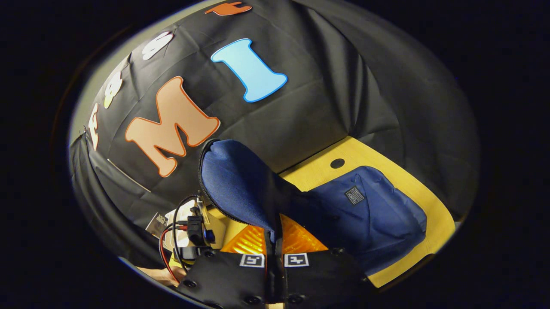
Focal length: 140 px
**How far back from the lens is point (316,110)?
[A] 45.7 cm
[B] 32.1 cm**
A

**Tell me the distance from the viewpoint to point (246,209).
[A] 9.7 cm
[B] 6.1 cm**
A

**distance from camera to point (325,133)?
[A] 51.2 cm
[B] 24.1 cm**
A

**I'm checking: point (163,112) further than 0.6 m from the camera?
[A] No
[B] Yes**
A

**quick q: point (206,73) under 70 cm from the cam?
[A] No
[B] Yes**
B

